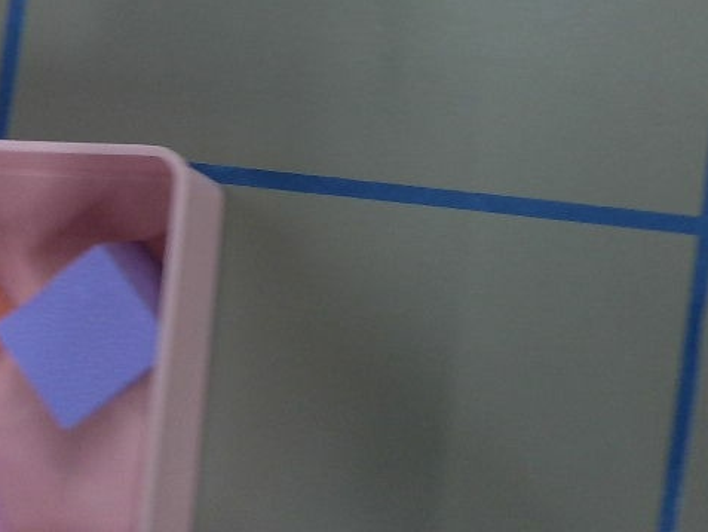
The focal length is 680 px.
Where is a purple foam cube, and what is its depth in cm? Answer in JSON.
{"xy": [80, 339], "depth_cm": 32.1}
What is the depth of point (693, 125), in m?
0.377
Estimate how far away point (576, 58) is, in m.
0.377
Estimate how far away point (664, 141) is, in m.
0.376
